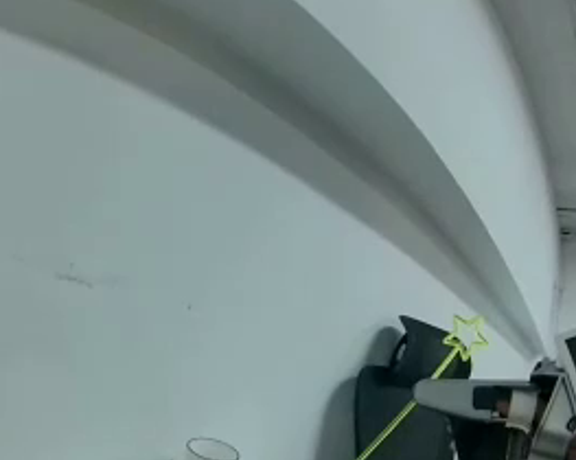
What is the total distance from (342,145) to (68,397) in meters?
0.71

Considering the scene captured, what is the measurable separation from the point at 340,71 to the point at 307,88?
79 mm

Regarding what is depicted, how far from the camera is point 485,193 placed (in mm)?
985

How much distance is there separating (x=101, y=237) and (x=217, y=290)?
19.8 cm

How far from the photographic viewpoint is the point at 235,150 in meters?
0.56

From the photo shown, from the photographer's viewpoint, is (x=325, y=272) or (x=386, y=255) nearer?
(x=325, y=272)

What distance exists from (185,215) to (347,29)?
0.40 metres

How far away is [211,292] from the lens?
0.49m

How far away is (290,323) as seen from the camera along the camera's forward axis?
2.001 ft

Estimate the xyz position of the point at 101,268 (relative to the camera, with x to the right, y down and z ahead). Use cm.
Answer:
(-23.7, 4.3, 37.9)

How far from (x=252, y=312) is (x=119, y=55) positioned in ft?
1.49

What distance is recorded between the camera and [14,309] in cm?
29.3

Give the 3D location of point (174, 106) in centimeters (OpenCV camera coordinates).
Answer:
(-16.4, -19.4, 48.3)

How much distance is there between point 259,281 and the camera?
566mm

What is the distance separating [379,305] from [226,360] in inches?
18.99

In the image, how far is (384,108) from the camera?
64.4 centimetres

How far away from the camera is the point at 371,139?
748 mm

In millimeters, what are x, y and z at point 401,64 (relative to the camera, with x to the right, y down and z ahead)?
(228, -325, 649)

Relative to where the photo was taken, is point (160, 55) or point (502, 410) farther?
point (160, 55)

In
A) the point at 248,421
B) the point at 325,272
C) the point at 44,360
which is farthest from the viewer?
the point at 325,272

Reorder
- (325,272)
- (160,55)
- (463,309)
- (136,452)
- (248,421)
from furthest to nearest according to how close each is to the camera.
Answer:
(463,309) > (325,272) > (248,421) > (160,55) > (136,452)

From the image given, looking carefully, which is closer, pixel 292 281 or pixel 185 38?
pixel 185 38

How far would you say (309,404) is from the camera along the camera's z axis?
0.64 meters
